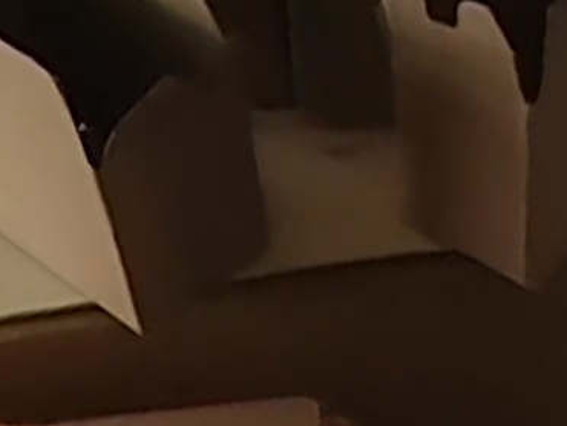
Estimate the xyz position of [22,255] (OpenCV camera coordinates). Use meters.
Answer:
(-0.168, 0.027, 0.792)

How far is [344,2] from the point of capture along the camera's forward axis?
82.0 cm

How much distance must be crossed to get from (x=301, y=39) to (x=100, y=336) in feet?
0.877

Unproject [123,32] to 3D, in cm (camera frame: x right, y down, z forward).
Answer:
(-9.6, -10.8, 72.9)

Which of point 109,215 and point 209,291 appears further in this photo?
point 209,291

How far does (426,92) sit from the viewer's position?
67.5cm

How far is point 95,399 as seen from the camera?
75.2 cm

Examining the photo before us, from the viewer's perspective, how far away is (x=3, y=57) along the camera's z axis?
0.625 m

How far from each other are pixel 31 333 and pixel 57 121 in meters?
0.177

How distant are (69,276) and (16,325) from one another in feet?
0.143

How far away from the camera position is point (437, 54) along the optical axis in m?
0.642

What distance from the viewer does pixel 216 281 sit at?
0.741 metres

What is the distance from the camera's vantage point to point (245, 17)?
841mm

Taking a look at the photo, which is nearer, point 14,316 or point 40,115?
point 40,115

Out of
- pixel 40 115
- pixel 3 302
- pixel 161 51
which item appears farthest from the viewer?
pixel 3 302

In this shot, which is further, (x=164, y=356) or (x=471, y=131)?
(x=164, y=356)

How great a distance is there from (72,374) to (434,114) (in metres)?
0.272

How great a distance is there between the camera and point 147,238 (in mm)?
680

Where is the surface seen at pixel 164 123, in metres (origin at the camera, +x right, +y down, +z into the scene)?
(-0.060, -0.045, 0.615)

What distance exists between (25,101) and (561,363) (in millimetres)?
510

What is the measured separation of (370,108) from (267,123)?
0.267 ft

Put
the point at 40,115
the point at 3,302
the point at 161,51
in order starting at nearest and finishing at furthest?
the point at 40,115, the point at 161,51, the point at 3,302

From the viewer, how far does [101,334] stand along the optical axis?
0.739 metres
